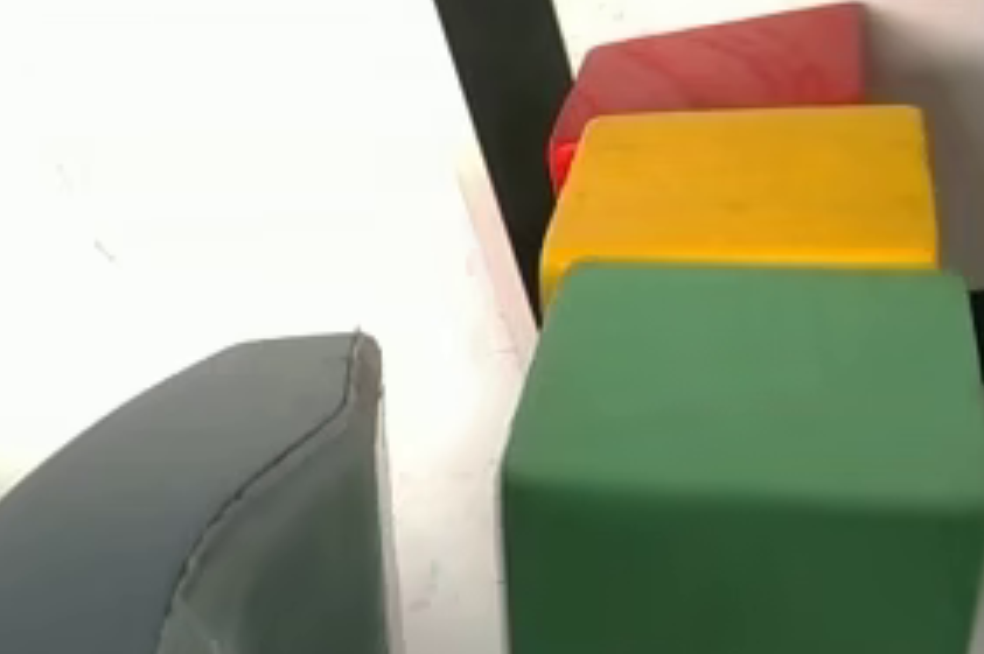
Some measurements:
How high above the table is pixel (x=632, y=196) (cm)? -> It's 6.5 centimeters up.
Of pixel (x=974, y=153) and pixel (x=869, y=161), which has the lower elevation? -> Pixel (x=974, y=153) is lower.
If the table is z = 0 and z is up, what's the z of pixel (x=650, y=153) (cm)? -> It's 5.4 centimeters up.
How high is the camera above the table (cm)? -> The camera is at 21.1 centimeters.
